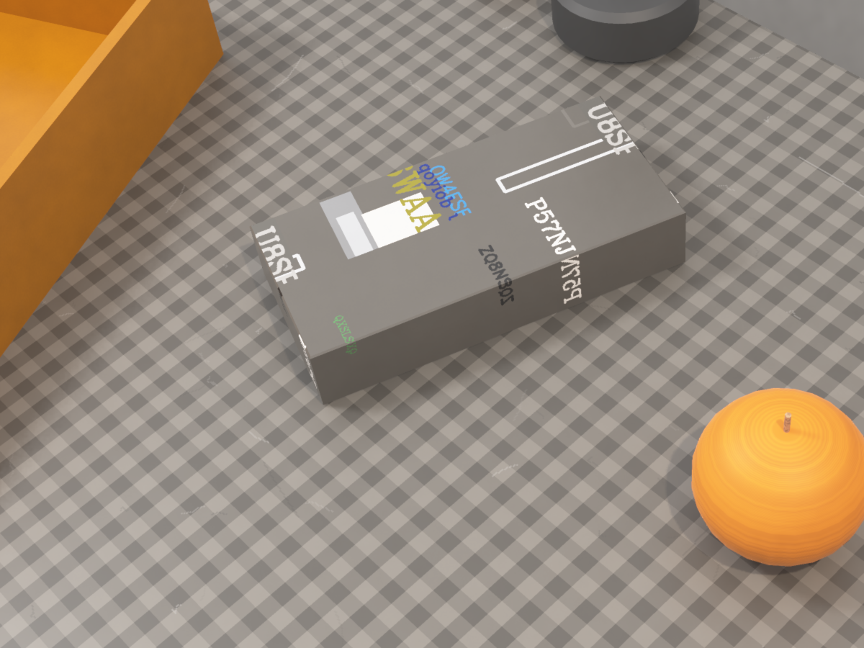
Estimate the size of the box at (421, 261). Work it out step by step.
Actual size ≈ 19.1 cm
Endpoints: (284, 316), (654, 170)
Size in pixels = √((654 - 284)² + (316 - 170)²) = 398 px
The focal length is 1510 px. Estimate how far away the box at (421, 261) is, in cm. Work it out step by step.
Distance from the camera = focal length × actual size / size in pixels = 1510 × 19.1 / 398 = 72.5 cm
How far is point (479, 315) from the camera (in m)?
0.702
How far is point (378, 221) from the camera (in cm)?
72.6
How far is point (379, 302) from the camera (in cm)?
69.4
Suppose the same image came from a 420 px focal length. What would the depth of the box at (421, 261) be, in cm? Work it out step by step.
Distance from the camera = focal length × actual size / size in pixels = 420 × 19.1 / 398 = 20.2 cm
